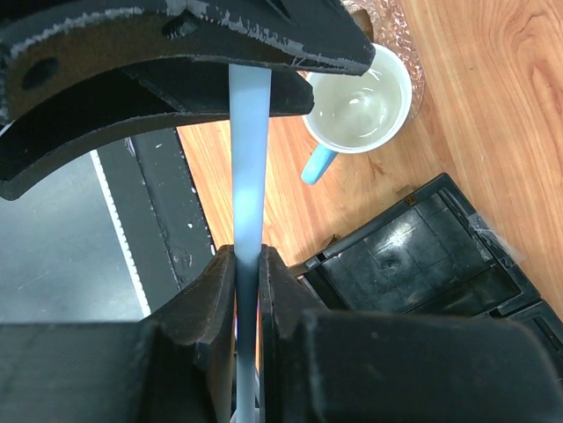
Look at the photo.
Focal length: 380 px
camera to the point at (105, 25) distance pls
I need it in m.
0.064 metres
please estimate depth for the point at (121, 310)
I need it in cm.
49.8 centimetres
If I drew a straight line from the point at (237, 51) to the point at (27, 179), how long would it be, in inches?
2.8 inches
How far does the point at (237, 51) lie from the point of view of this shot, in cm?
9.6 centimetres
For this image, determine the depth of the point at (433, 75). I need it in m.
0.376 metres
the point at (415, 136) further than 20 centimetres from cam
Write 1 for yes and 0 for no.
1
